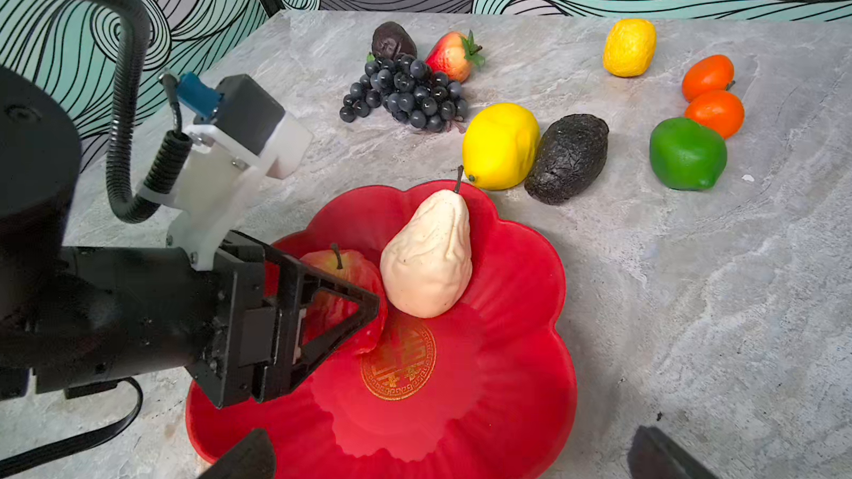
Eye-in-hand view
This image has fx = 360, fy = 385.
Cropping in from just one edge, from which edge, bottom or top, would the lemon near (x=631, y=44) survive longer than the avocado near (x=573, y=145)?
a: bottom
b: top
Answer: a
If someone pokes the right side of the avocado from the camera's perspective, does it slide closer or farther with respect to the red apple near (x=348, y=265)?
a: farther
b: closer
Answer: b
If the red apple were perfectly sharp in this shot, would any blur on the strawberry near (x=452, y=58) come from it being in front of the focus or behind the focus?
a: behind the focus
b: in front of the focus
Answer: a
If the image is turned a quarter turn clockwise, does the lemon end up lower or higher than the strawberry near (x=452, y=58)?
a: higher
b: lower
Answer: b
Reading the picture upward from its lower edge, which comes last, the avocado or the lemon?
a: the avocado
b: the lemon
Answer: b
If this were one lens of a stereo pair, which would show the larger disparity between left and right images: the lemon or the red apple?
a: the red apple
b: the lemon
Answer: a
